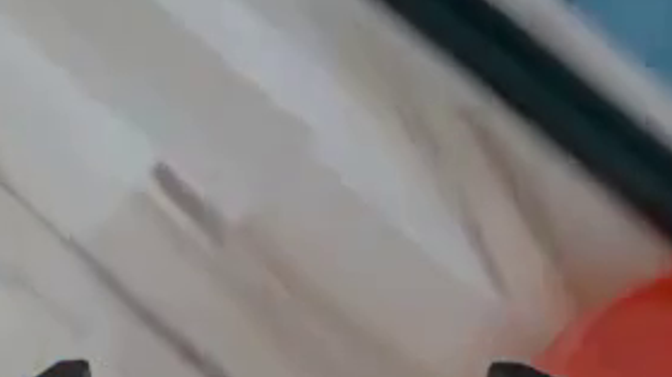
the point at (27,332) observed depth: 27.0 cm
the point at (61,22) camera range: 28.9 cm
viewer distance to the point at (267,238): 28.4 cm
